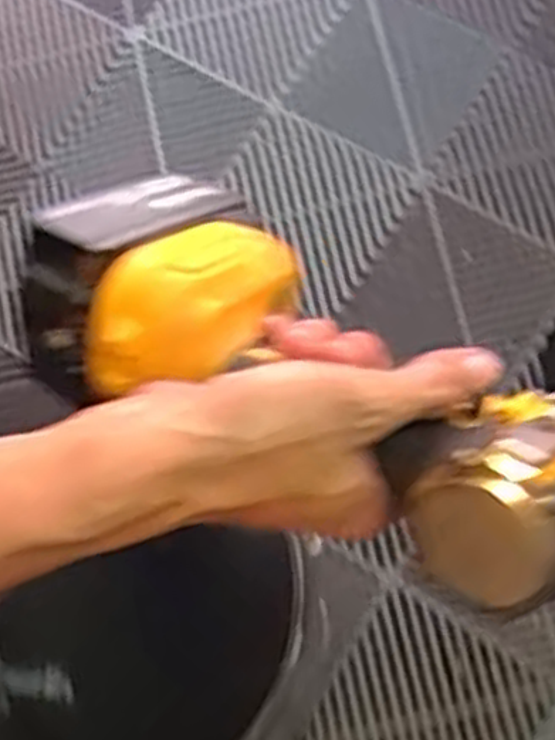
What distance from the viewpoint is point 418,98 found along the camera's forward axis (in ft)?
3.909

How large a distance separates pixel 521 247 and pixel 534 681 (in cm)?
46.4

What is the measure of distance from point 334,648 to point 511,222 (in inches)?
19.84

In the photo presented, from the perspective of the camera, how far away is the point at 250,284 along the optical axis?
1.306 feet

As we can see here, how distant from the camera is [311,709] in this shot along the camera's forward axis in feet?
3.146

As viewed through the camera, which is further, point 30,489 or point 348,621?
point 348,621

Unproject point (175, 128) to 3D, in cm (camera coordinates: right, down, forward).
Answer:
(-11.7, -27.6, 119.7)

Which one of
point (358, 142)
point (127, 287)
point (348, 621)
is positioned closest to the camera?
point (127, 287)

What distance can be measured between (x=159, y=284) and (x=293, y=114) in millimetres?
831

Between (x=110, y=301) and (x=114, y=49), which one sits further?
(x=114, y=49)

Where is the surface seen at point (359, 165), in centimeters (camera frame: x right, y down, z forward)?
(9.3, -22.7, 114.7)

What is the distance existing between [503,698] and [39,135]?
824mm

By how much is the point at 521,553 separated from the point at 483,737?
691mm

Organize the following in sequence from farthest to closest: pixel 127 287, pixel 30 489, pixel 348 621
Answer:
pixel 348 621
pixel 127 287
pixel 30 489

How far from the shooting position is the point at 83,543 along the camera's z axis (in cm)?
31.6

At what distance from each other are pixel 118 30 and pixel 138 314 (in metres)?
0.965

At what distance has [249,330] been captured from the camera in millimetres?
395

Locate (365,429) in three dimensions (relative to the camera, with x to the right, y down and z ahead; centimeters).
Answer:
(3.0, 2.0, 33.9)

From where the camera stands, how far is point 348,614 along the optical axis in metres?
0.986

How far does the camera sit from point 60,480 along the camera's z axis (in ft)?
1.050

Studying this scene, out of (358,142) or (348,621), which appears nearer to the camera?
(348,621)

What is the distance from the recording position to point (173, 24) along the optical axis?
4.094ft

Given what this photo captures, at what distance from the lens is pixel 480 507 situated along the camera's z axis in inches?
12.87
